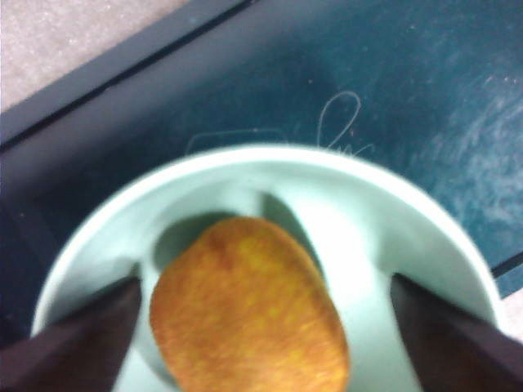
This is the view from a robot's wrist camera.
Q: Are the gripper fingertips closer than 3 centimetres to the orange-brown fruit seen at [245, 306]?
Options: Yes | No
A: Yes
